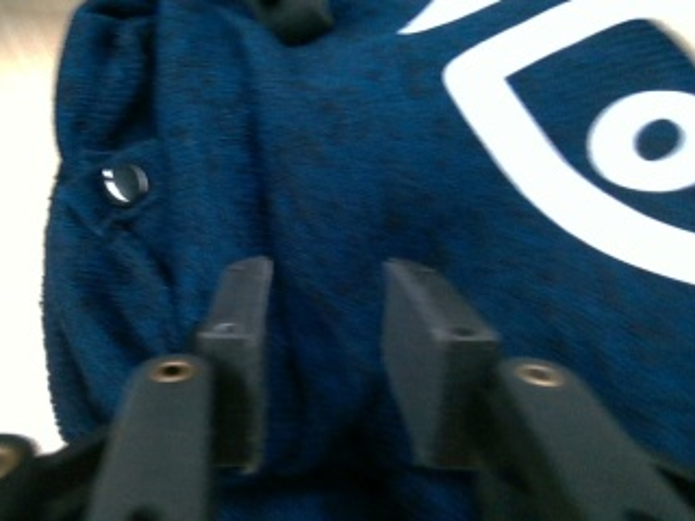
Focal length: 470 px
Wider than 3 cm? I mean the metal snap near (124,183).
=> no
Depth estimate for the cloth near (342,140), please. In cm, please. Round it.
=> approximately 15 cm
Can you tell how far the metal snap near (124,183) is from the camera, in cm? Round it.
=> approximately 14 cm
